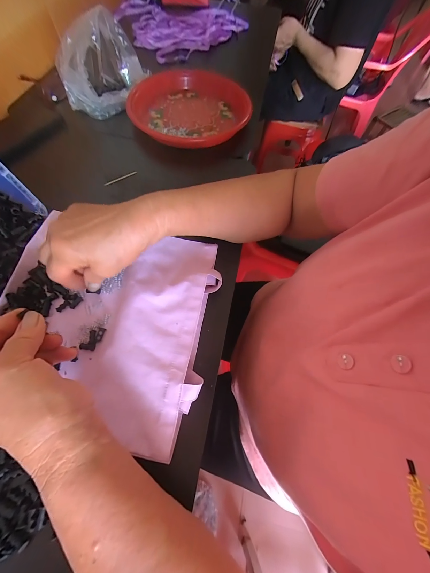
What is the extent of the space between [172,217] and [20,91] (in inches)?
20.55

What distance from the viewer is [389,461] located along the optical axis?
0.486 ft

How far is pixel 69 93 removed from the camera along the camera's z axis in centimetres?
39.7

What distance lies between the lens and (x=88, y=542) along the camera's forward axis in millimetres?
141

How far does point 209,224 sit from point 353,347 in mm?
190

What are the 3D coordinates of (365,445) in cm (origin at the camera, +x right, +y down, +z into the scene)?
(10.9, 11.5, 16.3)

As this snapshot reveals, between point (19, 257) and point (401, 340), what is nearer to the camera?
point (401, 340)

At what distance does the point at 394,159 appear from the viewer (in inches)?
7.68

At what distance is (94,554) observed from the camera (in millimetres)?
139

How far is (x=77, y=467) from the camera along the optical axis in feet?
0.496

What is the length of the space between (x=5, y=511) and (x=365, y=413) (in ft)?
1.022

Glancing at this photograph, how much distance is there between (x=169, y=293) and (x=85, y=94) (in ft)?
1.334

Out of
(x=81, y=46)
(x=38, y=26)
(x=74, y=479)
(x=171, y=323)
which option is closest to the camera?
(x=74, y=479)

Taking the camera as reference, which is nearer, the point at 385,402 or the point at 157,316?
the point at 385,402

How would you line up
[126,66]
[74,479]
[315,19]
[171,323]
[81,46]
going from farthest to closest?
[315,19] > [126,66] > [81,46] > [171,323] > [74,479]

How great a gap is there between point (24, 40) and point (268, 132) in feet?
2.898

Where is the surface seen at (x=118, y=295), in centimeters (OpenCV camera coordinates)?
(-12.2, 1.1, 28.5)

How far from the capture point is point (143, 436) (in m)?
0.220

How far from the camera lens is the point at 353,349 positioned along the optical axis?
7.45 inches

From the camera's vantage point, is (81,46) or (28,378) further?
(81,46)

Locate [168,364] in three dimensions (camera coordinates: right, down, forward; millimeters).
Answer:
(-50, 84, 239)

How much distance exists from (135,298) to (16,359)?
4.91 inches

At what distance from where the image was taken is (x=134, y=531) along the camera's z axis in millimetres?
150
